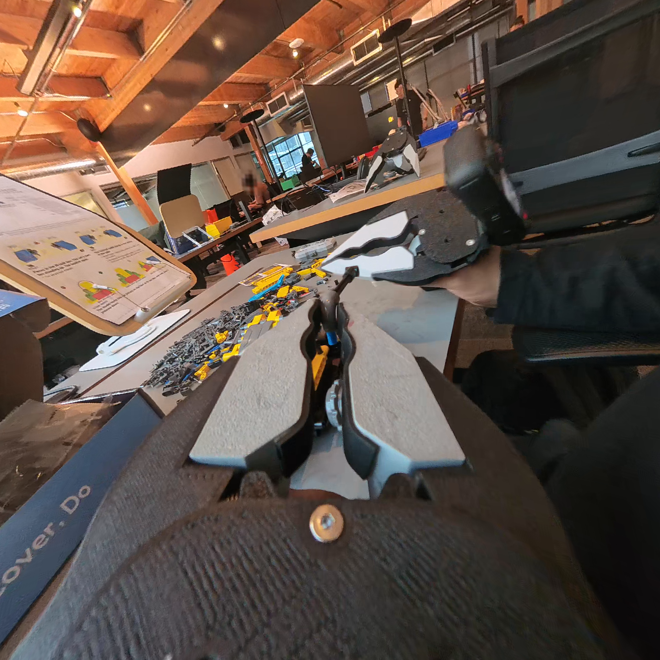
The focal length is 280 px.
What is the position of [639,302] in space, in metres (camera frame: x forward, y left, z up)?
(0.234, -0.261, 0.023)

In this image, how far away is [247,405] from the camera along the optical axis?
0.254 ft

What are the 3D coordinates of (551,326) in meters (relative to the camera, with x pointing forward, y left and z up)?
(0.282, -0.225, 0.003)

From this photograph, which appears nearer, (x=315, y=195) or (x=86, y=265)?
(x=86, y=265)

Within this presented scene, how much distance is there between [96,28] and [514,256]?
6.220 meters

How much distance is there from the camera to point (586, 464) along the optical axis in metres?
0.168

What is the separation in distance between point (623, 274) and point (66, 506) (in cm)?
48.7

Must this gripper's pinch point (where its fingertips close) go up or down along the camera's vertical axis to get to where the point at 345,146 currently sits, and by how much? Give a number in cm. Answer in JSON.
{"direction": "up", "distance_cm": 91.8}

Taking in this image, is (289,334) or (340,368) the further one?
(340,368)

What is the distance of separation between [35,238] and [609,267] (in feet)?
2.700

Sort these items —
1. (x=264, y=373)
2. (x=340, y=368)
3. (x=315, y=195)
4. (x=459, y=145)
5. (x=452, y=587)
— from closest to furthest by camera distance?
(x=452, y=587) → (x=264, y=373) → (x=459, y=145) → (x=340, y=368) → (x=315, y=195)

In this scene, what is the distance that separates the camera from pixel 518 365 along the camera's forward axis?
53.7 centimetres

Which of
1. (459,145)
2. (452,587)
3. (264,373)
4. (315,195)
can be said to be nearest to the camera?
(452,587)

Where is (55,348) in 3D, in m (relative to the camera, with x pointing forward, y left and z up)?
(1.450, 1.439, -0.094)

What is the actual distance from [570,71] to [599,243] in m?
0.923

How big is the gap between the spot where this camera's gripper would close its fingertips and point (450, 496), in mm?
110

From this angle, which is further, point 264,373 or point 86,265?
point 86,265

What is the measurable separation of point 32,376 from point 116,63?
268.86 inches

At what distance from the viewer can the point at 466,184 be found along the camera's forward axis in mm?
176

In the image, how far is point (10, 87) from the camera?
3.891 metres

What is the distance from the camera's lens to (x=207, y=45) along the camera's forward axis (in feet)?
12.452

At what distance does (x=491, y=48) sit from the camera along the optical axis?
0.783 metres

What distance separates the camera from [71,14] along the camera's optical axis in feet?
9.315

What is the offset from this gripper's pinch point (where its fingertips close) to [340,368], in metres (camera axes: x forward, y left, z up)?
(0.111, -0.010, -0.051)

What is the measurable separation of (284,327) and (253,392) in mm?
34

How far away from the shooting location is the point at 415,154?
0.701m

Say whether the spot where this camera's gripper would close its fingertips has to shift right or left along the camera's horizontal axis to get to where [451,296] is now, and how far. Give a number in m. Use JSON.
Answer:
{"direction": "right", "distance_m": 0.145}
